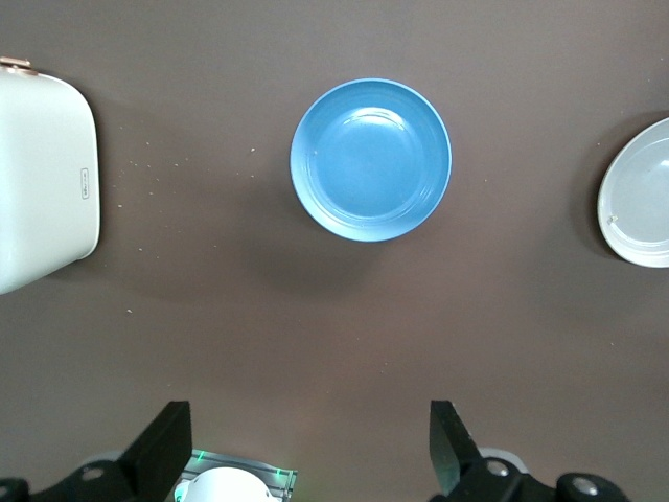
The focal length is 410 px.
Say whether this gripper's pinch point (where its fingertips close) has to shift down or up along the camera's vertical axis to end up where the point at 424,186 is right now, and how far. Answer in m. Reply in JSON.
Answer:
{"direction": "up", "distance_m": 0.150}

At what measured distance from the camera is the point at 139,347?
0.618 meters

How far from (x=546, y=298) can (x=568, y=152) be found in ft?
0.678

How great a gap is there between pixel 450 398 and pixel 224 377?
0.359 meters

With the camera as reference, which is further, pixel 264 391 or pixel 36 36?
pixel 264 391

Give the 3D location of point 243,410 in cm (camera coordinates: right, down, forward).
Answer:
(-15.4, 25.2, 65.5)

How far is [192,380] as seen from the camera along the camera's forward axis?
63.7cm

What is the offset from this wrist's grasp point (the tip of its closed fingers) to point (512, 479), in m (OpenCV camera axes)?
(0.053, -0.007, -0.065)

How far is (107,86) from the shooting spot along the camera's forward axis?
496mm

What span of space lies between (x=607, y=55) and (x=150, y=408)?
815mm

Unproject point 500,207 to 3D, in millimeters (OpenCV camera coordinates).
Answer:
(217, -64, 541)

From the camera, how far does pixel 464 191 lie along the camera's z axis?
535 mm

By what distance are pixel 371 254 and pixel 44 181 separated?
39.1cm

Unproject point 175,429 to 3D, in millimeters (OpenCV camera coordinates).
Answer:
(-55, 58, 135)

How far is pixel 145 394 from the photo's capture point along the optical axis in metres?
0.646

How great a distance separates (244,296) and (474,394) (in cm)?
39.1

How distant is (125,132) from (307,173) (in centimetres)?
23.8

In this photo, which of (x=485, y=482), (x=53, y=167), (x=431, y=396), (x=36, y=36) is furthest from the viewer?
(x=431, y=396)

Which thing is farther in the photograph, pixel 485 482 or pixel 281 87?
pixel 281 87

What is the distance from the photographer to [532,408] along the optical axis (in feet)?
2.122

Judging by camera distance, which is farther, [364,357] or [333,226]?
[364,357]

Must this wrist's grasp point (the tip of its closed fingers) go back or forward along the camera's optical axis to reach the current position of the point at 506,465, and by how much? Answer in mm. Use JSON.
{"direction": "back", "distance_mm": 61}

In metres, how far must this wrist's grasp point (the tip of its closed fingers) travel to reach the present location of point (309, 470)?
0.613

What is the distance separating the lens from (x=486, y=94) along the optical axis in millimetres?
495

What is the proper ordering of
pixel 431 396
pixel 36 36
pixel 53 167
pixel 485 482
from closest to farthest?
pixel 485 482 → pixel 53 167 → pixel 36 36 → pixel 431 396

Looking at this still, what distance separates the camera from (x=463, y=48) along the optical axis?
47.9 centimetres

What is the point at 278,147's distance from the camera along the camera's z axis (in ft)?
1.703
